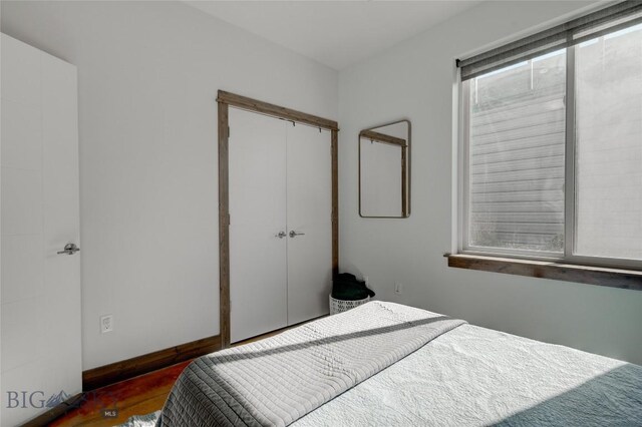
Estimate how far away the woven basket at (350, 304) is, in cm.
309.2
